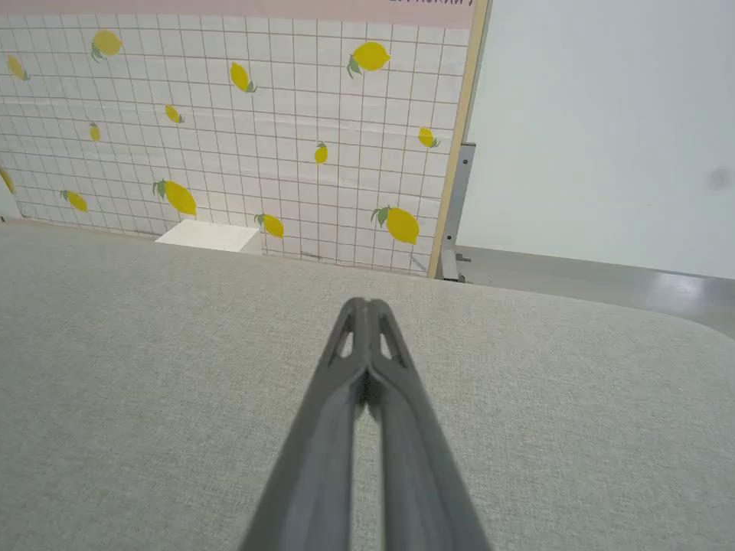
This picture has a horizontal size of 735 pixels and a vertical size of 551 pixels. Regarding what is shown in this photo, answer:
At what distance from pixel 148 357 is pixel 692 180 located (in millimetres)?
1212

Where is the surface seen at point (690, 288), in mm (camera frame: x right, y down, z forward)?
(918, 38, 1089)

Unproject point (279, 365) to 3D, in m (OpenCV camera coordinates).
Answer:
(-0.070, 0.072, 0.300)

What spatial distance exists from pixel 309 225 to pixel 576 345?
0.718m

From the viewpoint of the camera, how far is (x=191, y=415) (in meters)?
0.255

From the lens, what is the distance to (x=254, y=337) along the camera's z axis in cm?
32.5

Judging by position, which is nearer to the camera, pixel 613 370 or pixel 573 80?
pixel 613 370

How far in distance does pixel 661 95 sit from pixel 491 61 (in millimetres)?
393

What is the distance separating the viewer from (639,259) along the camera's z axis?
1072 mm

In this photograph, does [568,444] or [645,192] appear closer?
[568,444]

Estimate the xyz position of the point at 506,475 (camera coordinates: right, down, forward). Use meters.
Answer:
(0.087, 0.125, 0.239)

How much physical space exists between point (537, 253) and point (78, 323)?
108.6cm

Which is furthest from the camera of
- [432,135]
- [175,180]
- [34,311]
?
[175,180]

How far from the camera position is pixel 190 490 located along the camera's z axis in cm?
21.5

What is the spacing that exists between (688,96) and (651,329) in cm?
77.9

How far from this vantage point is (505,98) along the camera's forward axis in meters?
0.911

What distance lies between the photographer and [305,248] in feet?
3.277

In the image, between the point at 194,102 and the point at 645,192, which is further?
the point at 645,192

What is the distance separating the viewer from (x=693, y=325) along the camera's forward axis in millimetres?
420

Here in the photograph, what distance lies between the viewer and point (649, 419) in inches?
11.34

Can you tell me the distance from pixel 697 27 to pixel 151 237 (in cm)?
140.2

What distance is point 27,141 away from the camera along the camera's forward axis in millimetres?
949

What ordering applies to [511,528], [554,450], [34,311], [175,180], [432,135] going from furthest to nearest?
[175,180], [432,135], [34,311], [554,450], [511,528]
